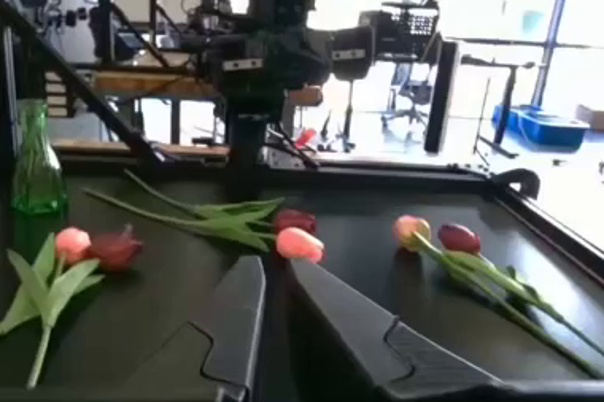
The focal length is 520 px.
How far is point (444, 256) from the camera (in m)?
0.506
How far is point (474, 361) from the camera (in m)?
0.382
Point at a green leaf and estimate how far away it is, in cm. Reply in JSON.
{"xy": [32, 280], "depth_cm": 42.5}
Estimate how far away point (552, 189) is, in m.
3.418
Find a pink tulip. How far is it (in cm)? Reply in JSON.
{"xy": [299, 245], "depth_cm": 47.4}
